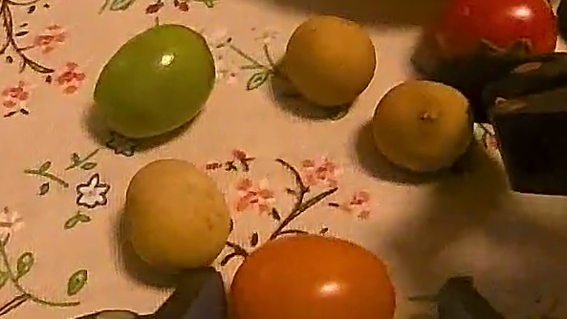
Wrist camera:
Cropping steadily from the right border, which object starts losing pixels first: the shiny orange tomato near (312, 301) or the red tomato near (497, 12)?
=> The red tomato.
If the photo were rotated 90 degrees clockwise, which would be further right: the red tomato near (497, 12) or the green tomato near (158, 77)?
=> The red tomato.
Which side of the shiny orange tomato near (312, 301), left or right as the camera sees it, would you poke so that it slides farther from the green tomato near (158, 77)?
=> Left.
